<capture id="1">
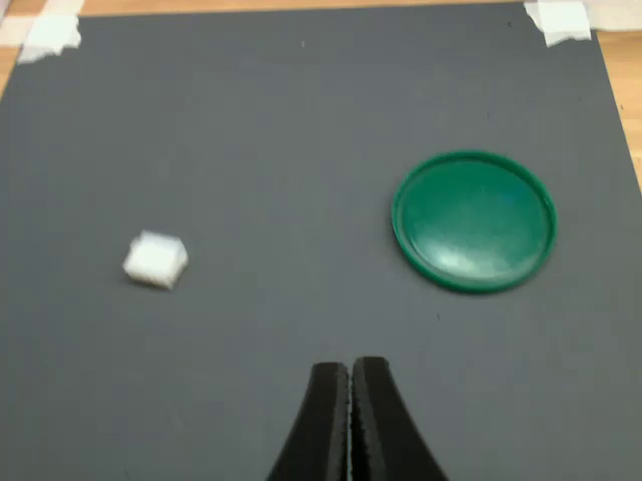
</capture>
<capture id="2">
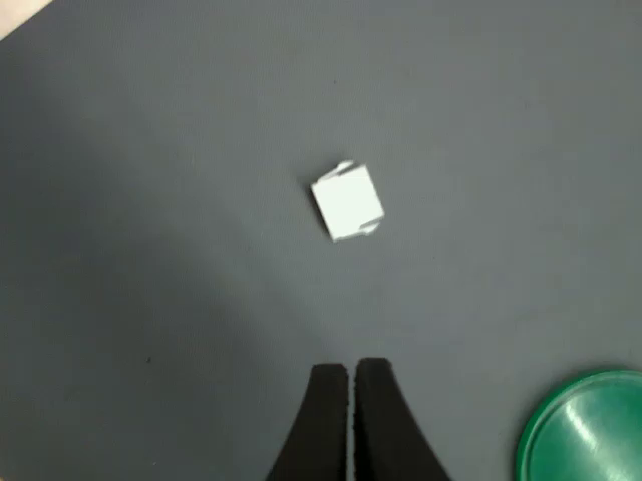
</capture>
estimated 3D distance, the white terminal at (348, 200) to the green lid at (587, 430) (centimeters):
15.2
